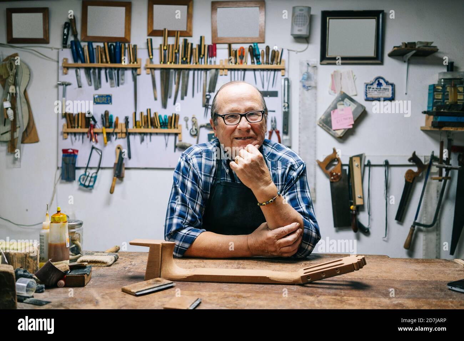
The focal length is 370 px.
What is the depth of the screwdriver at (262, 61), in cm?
366.0
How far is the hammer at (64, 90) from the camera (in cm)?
375.0
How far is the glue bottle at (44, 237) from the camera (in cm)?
159.5
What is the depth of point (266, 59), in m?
3.617
